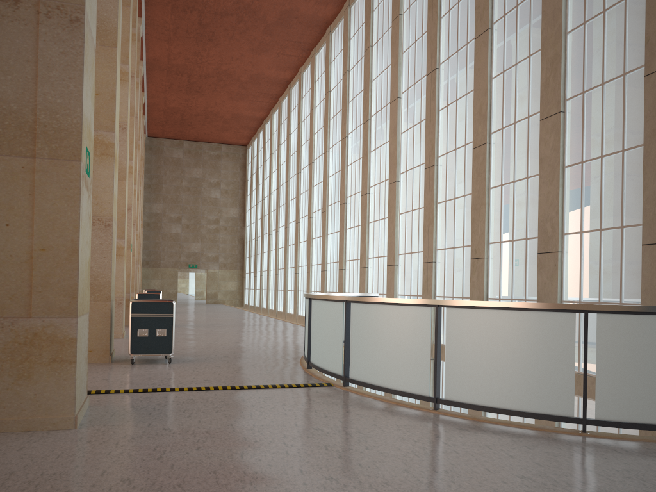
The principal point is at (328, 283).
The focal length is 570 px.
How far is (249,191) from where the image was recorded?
198 ft

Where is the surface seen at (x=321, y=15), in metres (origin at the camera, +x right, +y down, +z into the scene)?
(-0.34, -15.13, 32.08)

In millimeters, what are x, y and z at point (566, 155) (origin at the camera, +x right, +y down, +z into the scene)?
(5950, -3187, 14135)

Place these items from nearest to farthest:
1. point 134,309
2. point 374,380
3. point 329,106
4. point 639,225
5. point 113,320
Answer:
1. point 374,380
2. point 639,225
3. point 134,309
4. point 113,320
5. point 329,106

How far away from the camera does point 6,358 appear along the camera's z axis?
721 cm

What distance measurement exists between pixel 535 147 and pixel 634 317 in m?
8.89

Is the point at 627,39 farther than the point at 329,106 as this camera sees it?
No

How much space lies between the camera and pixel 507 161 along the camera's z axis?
16477 mm

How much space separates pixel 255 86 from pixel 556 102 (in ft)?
109

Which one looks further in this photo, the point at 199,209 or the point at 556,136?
the point at 199,209

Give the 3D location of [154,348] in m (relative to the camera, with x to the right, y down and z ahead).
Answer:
(-4.18, 1.56, 13.64)

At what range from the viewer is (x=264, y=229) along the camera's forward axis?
5173 cm

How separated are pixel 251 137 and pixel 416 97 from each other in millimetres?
38681

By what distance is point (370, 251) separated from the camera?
26.6 m

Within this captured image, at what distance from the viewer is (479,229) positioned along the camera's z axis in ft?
57.6

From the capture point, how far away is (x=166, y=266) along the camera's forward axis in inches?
2351

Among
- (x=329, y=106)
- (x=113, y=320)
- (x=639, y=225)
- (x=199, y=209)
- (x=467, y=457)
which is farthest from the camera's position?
(x=199, y=209)

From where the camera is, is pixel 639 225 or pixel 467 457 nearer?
pixel 467 457

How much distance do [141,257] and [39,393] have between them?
1875 inches

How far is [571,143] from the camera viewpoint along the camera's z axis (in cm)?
1399

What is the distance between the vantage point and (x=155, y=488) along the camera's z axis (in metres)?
5.32

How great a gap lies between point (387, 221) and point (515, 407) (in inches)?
680

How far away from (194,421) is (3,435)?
2350 mm
